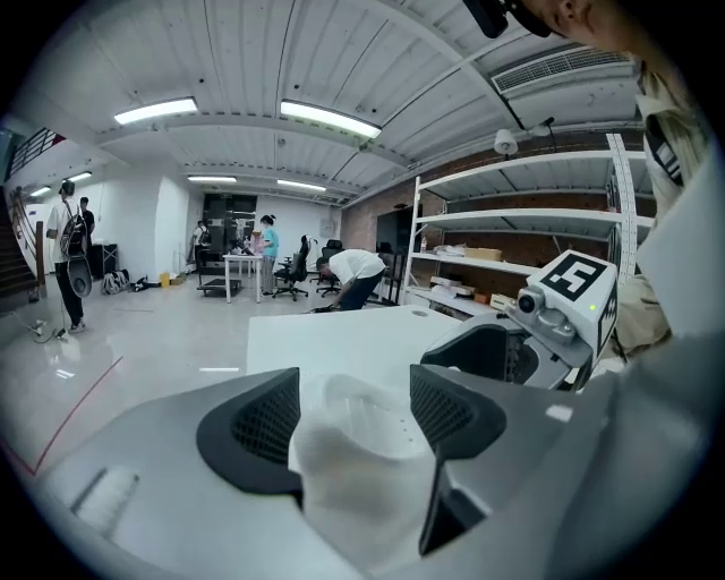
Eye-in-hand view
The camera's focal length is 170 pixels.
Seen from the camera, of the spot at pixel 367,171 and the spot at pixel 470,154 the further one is the spot at pixel 367,171.
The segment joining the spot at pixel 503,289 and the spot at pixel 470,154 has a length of 1.92 metres.
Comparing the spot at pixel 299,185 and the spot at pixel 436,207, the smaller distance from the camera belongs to the spot at pixel 436,207.
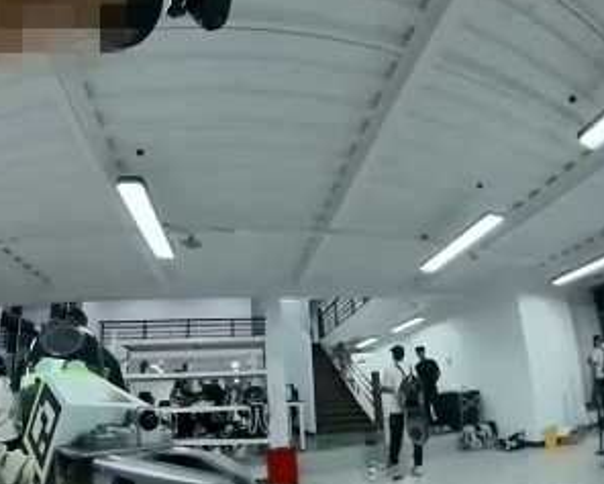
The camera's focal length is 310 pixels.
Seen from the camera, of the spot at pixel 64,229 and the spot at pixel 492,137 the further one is the spot at pixel 64,229.
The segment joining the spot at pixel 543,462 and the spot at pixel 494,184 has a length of 3.30 metres.
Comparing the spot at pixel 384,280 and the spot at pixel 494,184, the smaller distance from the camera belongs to the spot at pixel 494,184.
